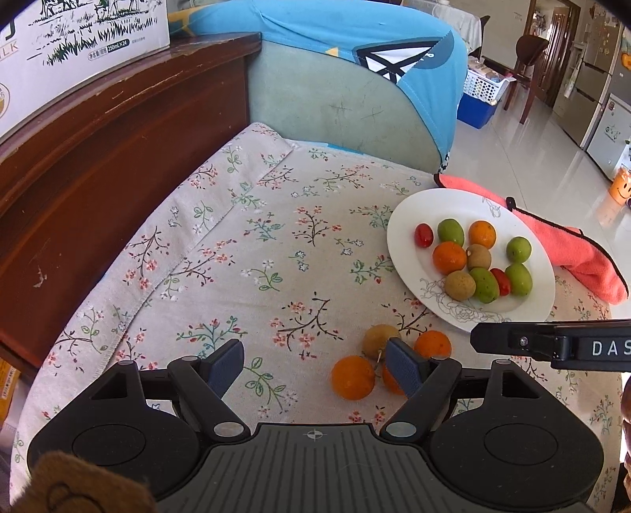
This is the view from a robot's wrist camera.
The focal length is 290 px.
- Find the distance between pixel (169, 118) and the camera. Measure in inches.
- Somewhere near 10 inches.
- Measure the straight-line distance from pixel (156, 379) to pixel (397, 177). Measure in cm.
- It's about 40 centimeters.
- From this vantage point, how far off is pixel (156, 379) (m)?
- About 0.09 meters from the camera.
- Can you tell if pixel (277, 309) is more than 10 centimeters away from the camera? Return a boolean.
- True
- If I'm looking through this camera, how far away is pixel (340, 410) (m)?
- I'd estimate 0.20 meters.
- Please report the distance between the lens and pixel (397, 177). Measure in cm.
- Around 40 centimeters.
